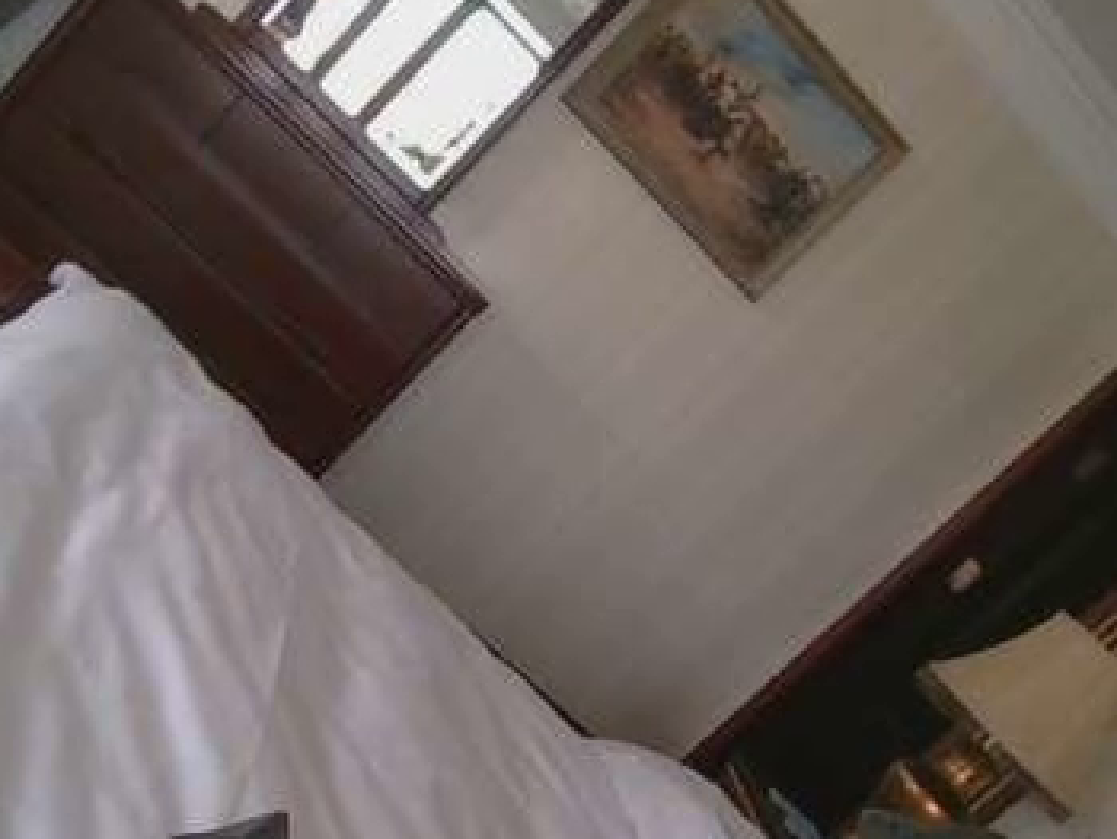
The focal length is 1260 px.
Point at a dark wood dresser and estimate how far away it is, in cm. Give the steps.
Position in the image: (145, 151)
Edge pixels: (33, 59), (413, 375)
Size in the image = √((413 − 33)² + (375 − 59)²) = 494 px
Physical size ≈ 114.0 cm
Distance from the camera = focal length × physical size / size in the image = 1260 × 114.0 / 494 = 290.8 cm
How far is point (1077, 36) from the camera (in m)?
3.417
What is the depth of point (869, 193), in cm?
359.2
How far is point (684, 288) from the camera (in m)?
3.638
